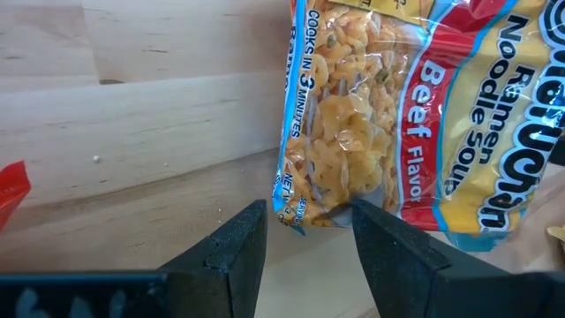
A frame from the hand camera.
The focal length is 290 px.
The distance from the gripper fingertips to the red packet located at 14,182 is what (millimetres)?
89

